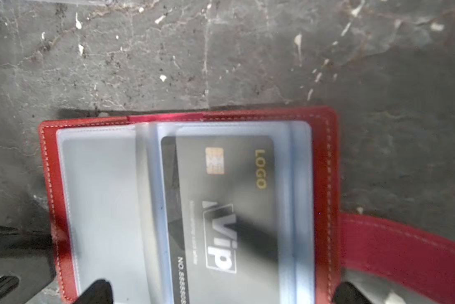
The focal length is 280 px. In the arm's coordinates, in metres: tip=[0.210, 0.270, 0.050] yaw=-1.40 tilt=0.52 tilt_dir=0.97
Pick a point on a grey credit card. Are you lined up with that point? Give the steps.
Grey credit card: pixel (220, 190)
Where the gripper would land: (248, 250)
Offset right in the picture: about -0.013 m
Offset up in the picture: about 0.024 m
Picture right, in the arm's axes = (cos(yaw), sin(yaw)) = (cos(-1.40), sin(-1.40)) = (0.170, -0.985)
Picture up, in the arm's axes = (-sin(yaw), cos(yaw)) = (0.985, 0.170)
Move = offset right * picture right + offset up * picture up = -0.013 * (0.170, -0.985) + 0.024 * (0.985, 0.170) = (0.021, 0.017) m
New position = tip + move = (0.210, 0.270) + (0.021, 0.017) = (0.231, 0.287) m
Length of the move = sqrt(0.021^2 + 0.017^2) = 0.027 m
Lined up (within 0.02 m)? 0.027 >= 0.02, so no
